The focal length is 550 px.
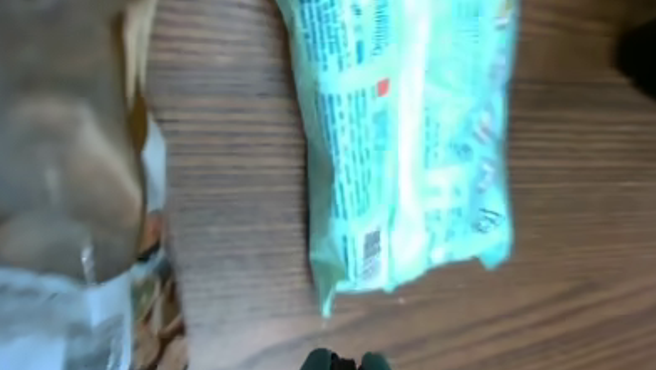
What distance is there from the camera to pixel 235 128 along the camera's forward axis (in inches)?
6.83

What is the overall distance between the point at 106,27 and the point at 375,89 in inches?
2.81

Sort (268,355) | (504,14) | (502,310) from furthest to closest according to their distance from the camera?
(502,310)
(268,355)
(504,14)

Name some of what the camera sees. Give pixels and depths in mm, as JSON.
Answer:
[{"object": "bare table", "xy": [613, 369], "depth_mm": 269}, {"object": "teal packet", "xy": [412, 92], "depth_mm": 160}]

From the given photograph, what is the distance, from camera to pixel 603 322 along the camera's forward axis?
0.26 meters

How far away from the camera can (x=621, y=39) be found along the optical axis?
0.21 metres

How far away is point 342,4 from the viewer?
14.0 cm

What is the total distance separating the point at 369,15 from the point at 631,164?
15.3cm

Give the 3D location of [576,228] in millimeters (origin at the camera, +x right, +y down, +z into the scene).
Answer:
(108, 19, 231)

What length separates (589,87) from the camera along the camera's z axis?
8.25 inches

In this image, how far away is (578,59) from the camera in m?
0.20

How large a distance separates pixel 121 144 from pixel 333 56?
0.06m

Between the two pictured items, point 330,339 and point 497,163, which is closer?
point 497,163

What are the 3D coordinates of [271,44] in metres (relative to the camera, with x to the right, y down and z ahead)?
(-0.017, -0.043, 0.168)

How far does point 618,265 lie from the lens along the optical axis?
0.809 feet

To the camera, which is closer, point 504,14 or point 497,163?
point 504,14

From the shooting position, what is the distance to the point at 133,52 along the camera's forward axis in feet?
0.49

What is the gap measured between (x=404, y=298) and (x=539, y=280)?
65 millimetres
